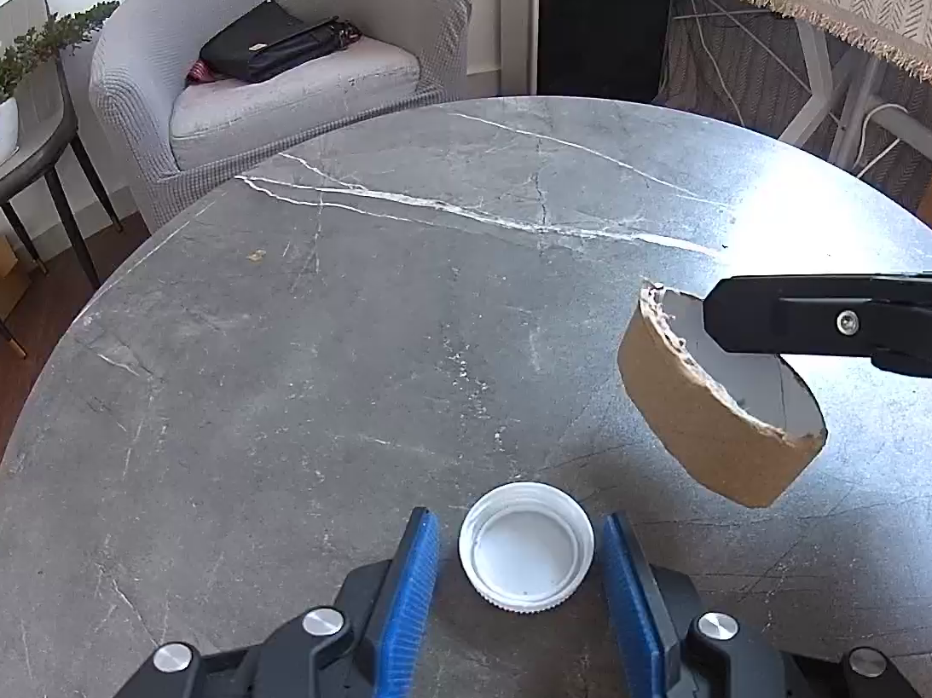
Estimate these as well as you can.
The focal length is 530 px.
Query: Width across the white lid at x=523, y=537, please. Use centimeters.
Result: approx. 3.1 centimeters
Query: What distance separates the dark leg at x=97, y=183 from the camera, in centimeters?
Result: approx. 100.2 centimeters
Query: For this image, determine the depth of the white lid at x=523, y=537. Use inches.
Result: approx. 4.8 inches
